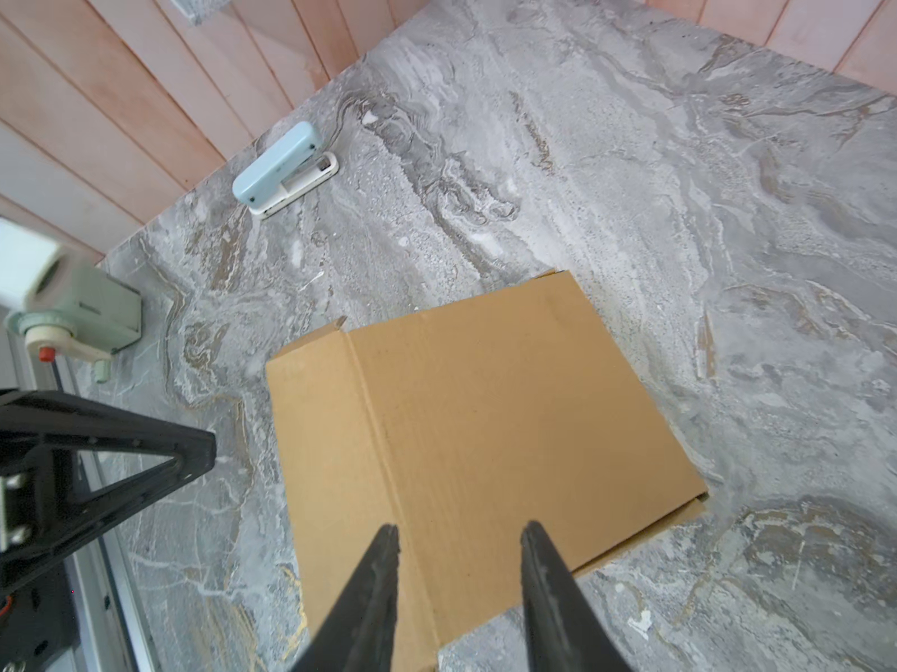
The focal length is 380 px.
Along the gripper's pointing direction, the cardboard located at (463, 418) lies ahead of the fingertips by 3.7 inches.
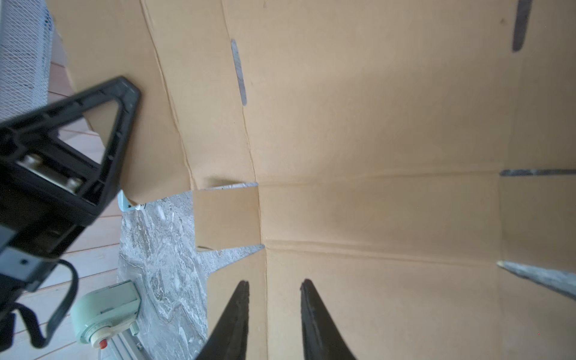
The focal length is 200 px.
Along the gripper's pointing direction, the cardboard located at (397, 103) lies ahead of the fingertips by 2.3 inches.
